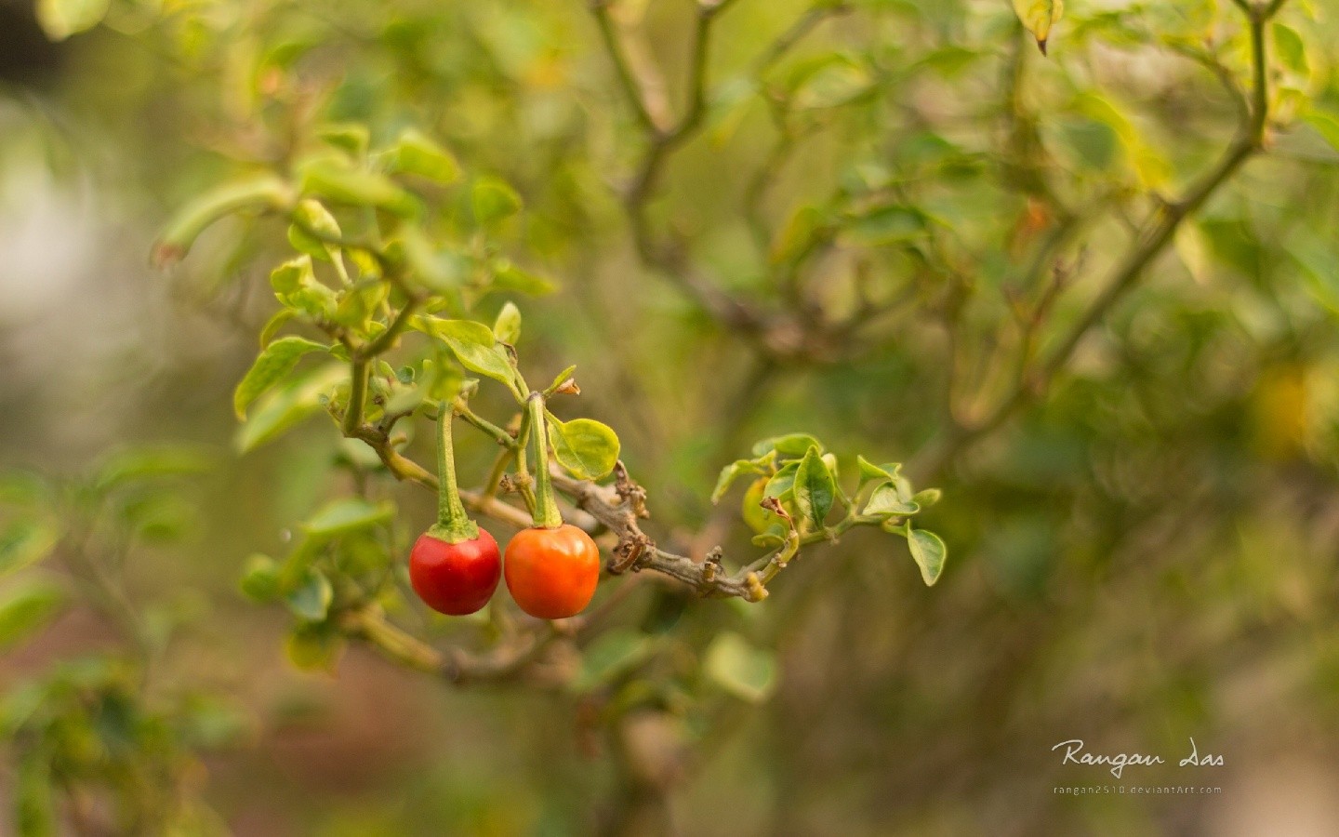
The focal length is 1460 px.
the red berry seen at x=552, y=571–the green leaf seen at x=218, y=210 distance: 7 centimeters
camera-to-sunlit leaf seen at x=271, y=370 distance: 25 centimeters
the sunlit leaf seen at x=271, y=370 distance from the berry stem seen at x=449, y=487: 4 centimeters
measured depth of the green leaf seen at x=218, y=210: 19 centimeters
